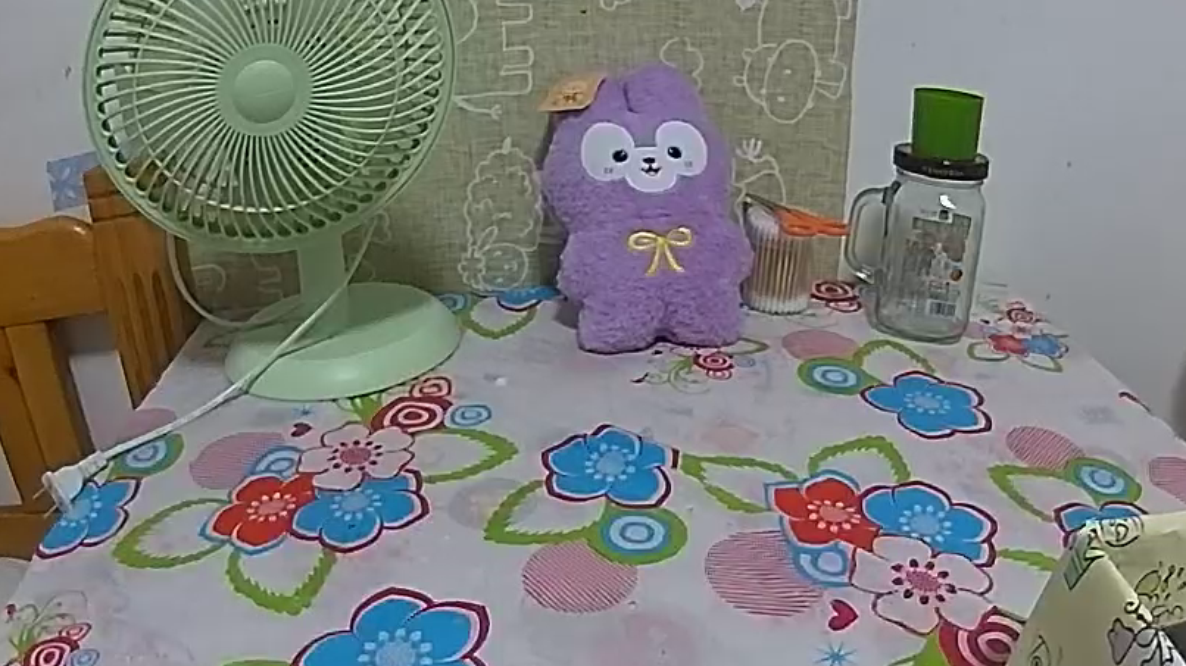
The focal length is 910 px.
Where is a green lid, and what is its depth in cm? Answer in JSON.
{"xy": [943, 130], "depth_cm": 58.9}
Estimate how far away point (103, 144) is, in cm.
43.4
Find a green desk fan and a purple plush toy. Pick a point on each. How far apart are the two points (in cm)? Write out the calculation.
Green desk fan: at (265, 69), depth ≈ 42.0 cm
Purple plush toy: at (658, 255), depth ≈ 60.9 cm
Difference in the image plane ≈ 22.2 cm
Depth difference = 60.9 - 42.0 = 18.9 cm
Straight-line distance = √(difference in the image plane² + depth difference²) = √(22.2² + 18.9²) = 29.2 cm
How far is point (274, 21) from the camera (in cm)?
41.9
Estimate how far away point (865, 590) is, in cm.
40.8
